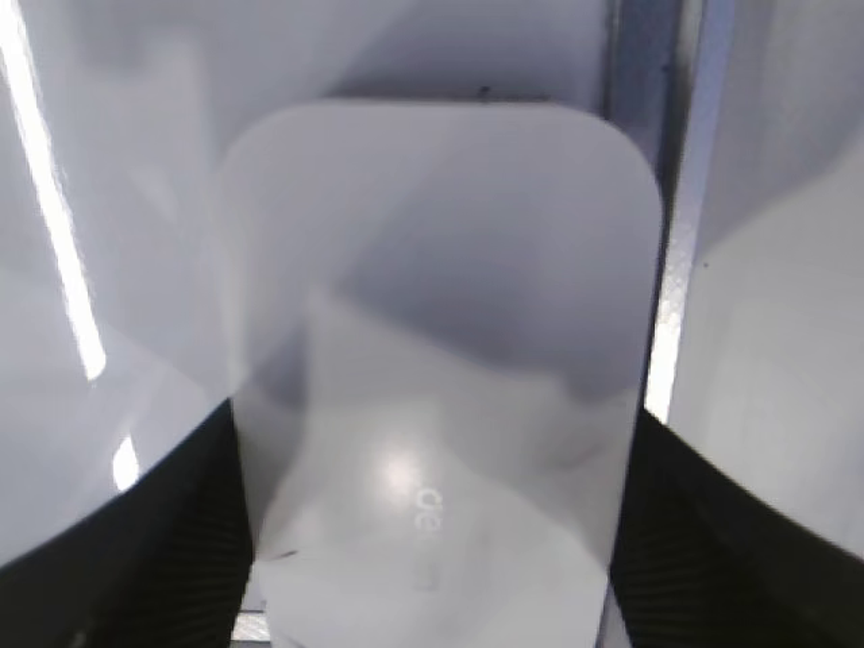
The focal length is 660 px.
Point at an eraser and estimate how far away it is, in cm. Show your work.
Pixel: (439, 366)
Endpoints: (249, 373), (641, 373)
Apparent size = 641 − 249 = 392 px
True size ≈ 5.9 cm
Distance from the camera = focal length × true size / apparent size = 660 × 5.9 / 392 = 9.9 cm
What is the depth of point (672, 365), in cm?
14.3
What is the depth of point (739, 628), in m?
0.073
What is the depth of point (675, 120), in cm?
11.4
